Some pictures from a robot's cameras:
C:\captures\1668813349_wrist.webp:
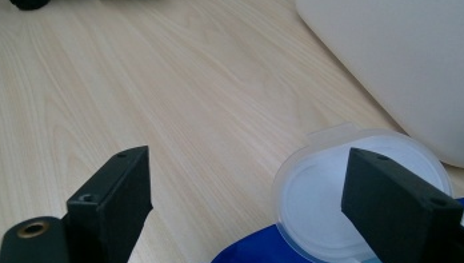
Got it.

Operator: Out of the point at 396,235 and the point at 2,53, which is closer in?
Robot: The point at 396,235
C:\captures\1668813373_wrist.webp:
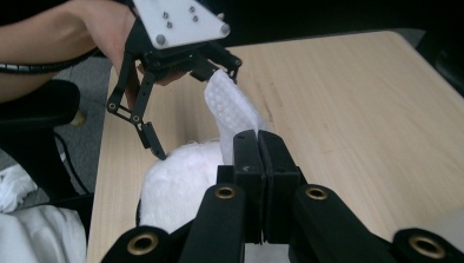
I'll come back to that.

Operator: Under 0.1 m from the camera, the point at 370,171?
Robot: No
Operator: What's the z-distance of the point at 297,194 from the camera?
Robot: 0.070 m
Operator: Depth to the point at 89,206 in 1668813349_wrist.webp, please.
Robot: 0.061 m
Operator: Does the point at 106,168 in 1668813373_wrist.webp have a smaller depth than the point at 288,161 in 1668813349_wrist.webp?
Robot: No
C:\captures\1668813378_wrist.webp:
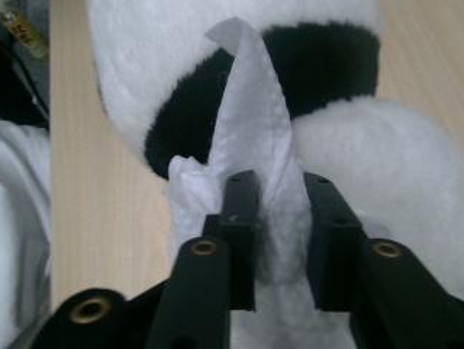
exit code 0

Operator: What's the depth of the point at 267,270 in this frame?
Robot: 0.086 m
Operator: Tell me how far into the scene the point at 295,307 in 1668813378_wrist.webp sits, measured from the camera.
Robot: 0.085 m
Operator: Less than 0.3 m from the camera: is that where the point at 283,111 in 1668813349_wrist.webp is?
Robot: Yes
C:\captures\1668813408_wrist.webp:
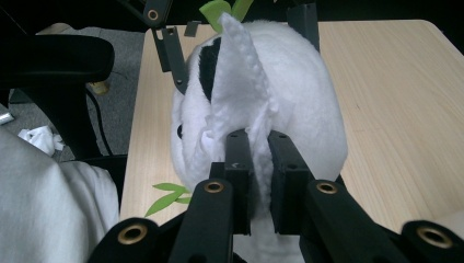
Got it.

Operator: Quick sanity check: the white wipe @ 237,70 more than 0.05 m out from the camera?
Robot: Yes
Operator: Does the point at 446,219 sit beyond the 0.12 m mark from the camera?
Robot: Yes
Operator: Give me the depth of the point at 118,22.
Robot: 1.175 m
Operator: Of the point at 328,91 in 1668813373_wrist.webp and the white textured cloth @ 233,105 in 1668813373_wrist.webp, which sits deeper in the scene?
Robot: The point at 328,91 in 1668813373_wrist.webp
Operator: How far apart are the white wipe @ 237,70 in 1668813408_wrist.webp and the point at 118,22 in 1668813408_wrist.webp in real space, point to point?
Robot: 1.330 m
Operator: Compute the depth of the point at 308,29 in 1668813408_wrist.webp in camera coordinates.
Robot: 0.147 m
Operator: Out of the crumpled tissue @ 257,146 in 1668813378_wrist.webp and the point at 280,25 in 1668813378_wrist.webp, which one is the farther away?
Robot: The point at 280,25 in 1668813378_wrist.webp
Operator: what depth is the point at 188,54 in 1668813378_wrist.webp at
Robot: 0.127 m
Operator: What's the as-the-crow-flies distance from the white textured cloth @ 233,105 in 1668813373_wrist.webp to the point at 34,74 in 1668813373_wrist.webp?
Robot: 0.308 m
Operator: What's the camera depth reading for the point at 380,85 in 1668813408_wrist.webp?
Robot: 0.403 m
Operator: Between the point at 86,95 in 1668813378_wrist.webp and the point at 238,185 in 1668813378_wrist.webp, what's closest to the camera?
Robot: The point at 238,185 in 1668813378_wrist.webp
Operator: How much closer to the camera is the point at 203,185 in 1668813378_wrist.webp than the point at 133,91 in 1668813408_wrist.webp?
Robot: 1.117 m
